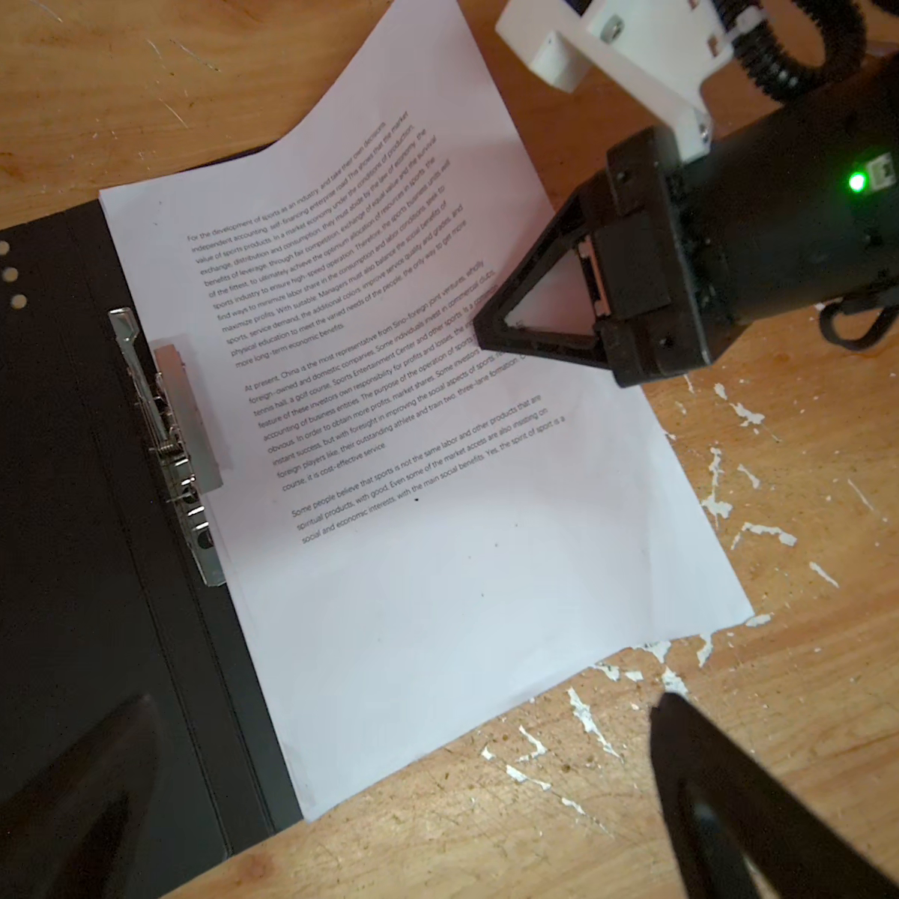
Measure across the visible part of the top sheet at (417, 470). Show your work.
True size: about 31.1 cm
Opposite edges: (269, 149), (523, 701)
Size in the image = sqrt((523 - 269)^2 + (701 - 149)^2) = 608 px
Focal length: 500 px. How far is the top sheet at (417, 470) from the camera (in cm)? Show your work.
Distance = focal length * true size / size in the image = 500 * 31.1 / 608 = 25.6 cm
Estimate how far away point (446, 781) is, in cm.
23.8
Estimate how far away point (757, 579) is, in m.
0.272
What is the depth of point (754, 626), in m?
0.267
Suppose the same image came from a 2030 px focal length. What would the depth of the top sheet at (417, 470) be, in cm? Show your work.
Distance = focal length * true size / size in the image = 2030 * 31.1 / 608 = 103.8 cm
